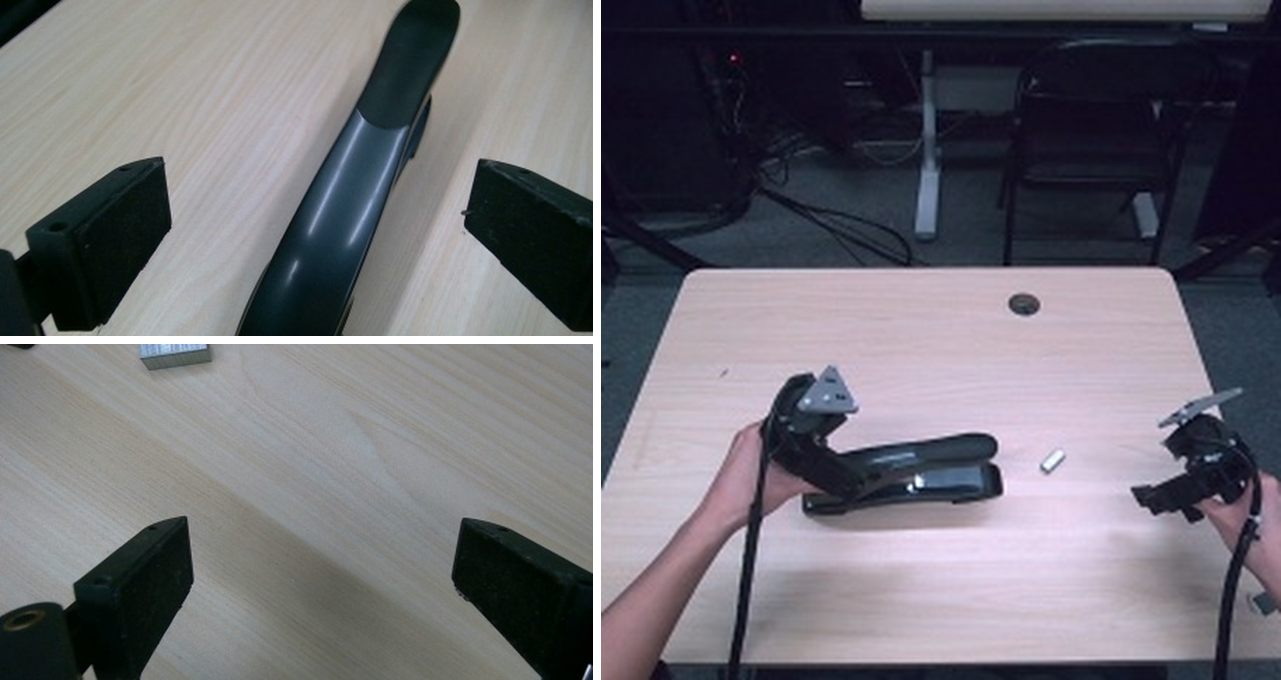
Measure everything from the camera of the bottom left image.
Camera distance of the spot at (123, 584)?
6.1 cm.

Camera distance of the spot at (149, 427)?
15.6 cm.

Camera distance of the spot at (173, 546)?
8.3 cm.

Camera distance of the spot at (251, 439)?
15.6 cm.

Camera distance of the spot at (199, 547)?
14.7 cm.

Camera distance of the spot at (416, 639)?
14.3 cm.

